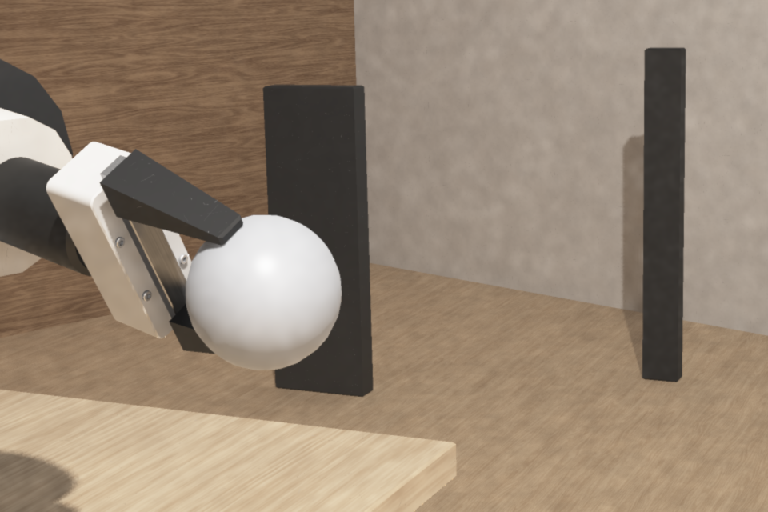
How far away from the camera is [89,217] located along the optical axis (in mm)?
663

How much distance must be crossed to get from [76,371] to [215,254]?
3215 mm

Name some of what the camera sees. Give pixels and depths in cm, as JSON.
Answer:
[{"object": "ball", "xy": [264, 294], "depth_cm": 61.6}]

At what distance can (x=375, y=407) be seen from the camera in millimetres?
3383

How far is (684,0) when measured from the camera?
3943 mm

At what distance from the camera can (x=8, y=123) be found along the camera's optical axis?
73.5 centimetres

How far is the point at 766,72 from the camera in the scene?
3.80m

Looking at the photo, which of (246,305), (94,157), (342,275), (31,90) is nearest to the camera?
(246,305)

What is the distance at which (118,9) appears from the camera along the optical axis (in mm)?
4248

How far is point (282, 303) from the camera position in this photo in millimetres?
618

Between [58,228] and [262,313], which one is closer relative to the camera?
[262,313]

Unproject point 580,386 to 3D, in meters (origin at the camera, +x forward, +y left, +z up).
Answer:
(3.501, -0.455, -0.303)

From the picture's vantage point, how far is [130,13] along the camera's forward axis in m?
4.28

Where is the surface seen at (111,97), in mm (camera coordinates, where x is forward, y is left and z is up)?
(4267, 770, 449)

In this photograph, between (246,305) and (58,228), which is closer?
(246,305)

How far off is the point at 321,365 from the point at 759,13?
4.652ft

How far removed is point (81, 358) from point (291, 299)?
11.005 feet

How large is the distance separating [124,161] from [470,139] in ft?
12.96
